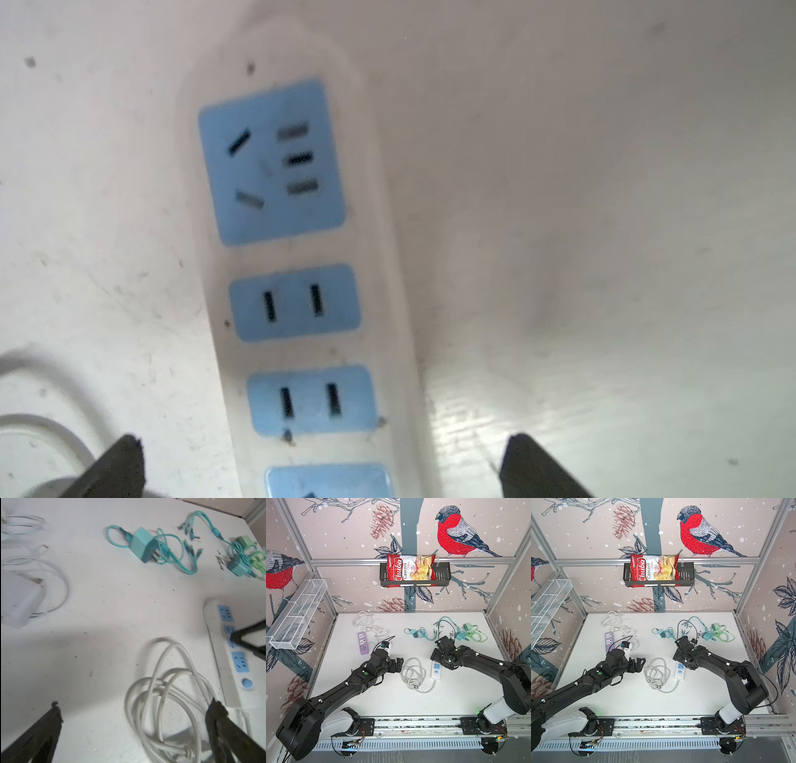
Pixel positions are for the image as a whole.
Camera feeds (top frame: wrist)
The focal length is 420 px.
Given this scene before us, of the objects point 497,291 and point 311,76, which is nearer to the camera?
point 311,76

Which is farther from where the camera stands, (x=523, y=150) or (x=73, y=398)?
(x=73, y=398)

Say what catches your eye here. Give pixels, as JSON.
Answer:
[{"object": "strip", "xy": [382, 249]}]

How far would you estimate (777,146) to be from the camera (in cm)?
11.9

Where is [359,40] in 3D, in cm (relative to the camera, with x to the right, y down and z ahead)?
(-1.2, -5.8, 12.0)

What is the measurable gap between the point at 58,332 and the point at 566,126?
0.186 metres

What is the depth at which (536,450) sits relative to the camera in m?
0.096

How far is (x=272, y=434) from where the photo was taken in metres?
0.114

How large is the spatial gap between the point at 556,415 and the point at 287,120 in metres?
0.109

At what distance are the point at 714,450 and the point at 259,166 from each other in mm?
141

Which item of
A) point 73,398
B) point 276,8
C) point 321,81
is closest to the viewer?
point 321,81

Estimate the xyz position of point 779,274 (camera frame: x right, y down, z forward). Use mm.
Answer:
(94, 5, 125)

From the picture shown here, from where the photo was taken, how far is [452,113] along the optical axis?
0.122 meters

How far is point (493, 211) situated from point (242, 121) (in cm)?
7.4

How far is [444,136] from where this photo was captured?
4.85 inches

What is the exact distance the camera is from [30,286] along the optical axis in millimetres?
139

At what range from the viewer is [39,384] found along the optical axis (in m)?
0.146

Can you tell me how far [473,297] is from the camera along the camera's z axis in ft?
0.429
